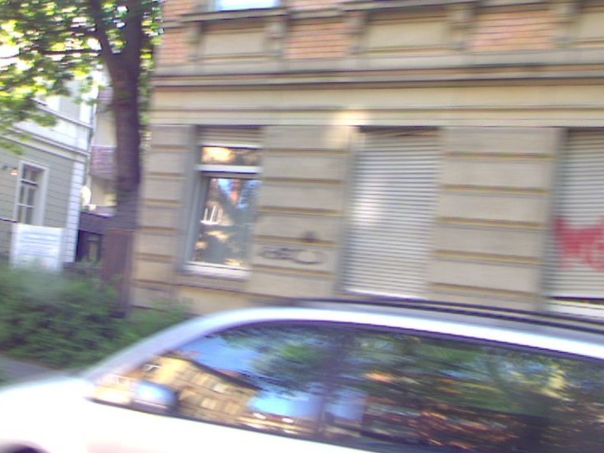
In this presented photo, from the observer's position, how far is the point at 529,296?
9921mm

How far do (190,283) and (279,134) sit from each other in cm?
235

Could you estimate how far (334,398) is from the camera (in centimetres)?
347

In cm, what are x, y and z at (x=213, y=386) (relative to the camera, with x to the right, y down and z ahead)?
(-42, 74, 383)

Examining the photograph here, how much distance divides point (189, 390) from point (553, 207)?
693 centimetres

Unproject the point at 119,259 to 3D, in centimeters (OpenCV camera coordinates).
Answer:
(-274, 46, 1184)

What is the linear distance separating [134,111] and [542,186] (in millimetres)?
7177

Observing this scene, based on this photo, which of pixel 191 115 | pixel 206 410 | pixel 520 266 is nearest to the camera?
pixel 206 410

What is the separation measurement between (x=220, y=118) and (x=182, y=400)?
26.3ft

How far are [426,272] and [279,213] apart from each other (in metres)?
2.04

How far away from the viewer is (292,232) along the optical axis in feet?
35.9

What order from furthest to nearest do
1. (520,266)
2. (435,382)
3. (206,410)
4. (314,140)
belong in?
(314,140) → (520,266) → (435,382) → (206,410)

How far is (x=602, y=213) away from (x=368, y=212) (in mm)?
2648

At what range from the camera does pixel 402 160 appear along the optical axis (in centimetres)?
1087

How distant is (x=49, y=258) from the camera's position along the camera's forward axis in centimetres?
1217

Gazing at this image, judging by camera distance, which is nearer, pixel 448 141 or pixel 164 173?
pixel 448 141

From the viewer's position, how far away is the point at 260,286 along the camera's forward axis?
11.0 metres

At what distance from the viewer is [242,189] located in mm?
12049

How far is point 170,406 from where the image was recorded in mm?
3591

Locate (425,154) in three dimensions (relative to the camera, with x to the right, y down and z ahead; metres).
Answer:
(1.48, -0.85, 10.74)

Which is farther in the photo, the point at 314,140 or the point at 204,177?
the point at 204,177

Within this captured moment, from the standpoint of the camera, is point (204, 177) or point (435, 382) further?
point (204, 177)

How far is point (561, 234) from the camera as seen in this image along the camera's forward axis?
1013 centimetres
